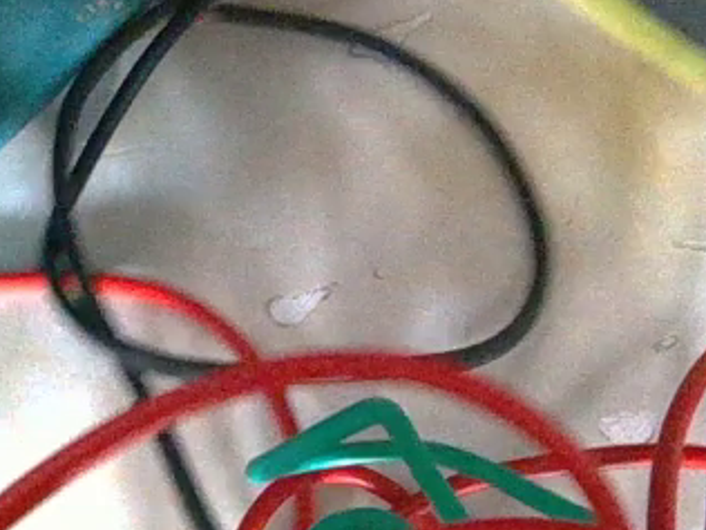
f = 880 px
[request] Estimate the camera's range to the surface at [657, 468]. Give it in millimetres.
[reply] The surface at [657, 468] sits about 129 mm away.
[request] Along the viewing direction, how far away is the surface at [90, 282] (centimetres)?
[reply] I'd estimate 13.8 cm.
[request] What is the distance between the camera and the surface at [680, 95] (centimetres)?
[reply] The surface at [680, 95] sits about 16.0 cm away.
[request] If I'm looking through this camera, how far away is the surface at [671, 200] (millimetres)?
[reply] 153 mm from the camera.
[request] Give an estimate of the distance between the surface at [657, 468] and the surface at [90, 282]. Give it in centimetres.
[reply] Roughly 9.0 cm.
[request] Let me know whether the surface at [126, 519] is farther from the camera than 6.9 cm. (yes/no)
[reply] yes
